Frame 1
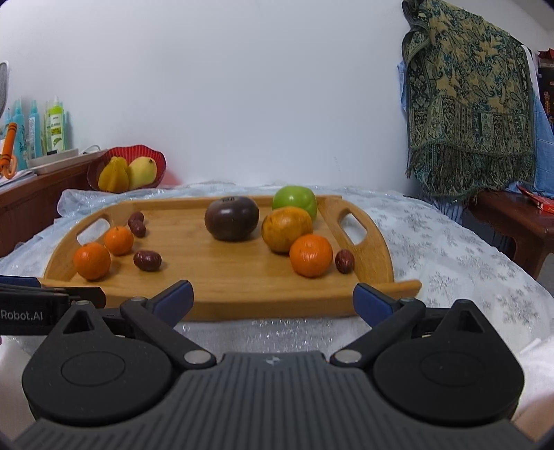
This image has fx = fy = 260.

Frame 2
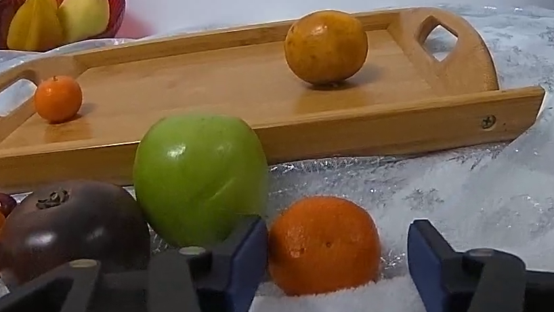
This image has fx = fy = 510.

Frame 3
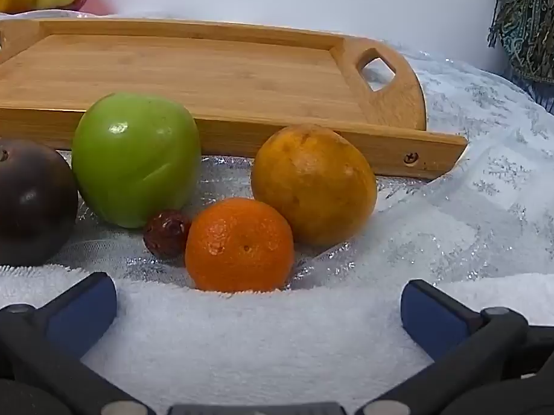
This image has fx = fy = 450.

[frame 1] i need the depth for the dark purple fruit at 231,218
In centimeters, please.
Its depth is about 28.4 cm.
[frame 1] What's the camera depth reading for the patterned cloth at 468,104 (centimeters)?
Depth: 54.3 cm.
